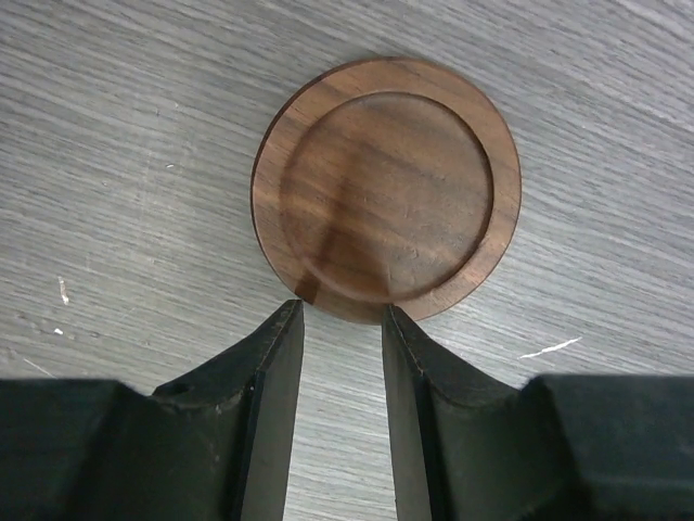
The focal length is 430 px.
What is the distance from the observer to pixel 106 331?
0.524 feet

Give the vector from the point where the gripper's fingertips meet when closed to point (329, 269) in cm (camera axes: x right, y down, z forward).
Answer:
(-0.4, -1.4, -0.1)

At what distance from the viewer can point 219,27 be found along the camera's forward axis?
0.417 ft

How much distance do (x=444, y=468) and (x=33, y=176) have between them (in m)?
0.154

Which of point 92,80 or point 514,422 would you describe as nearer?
point 514,422

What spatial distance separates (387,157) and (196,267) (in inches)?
3.05

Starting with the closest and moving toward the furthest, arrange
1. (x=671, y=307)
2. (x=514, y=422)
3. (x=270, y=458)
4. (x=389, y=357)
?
(x=514, y=422) → (x=270, y=458) → (x=389, y=357) → (x=671, y=307)

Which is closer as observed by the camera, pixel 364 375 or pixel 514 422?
pixel 514 422

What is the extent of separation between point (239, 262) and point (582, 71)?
0.131m

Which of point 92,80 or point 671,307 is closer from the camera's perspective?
point 92,80

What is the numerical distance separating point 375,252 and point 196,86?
0.079 metres

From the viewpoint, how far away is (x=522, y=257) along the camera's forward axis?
6.11 inches

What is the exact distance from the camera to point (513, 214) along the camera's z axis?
0.144 meters

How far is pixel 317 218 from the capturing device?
0.142 metres

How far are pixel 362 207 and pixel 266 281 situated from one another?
0.045m

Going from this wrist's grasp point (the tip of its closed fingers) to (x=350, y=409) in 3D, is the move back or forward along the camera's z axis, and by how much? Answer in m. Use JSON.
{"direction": "forward", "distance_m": 0.026}

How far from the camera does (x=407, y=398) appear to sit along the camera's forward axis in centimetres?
8.9

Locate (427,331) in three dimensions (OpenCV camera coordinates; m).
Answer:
(0.031, 0.027, 0.164)

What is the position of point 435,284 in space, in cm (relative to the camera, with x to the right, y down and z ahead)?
(3.2, 0.8, 15.3)

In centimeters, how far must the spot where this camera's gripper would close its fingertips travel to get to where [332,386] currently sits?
4.0

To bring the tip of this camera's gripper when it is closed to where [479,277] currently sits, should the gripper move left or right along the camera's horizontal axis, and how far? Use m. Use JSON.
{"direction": "right", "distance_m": 0.049}

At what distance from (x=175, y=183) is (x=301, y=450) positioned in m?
0.121

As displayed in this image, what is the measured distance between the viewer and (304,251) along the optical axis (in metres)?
0.145

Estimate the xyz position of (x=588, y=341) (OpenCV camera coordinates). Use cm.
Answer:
(9.6, 3.2, 16.8)

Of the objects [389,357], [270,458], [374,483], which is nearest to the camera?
[270,458]

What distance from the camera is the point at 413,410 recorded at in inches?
3.14

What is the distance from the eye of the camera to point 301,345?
14.3 cm
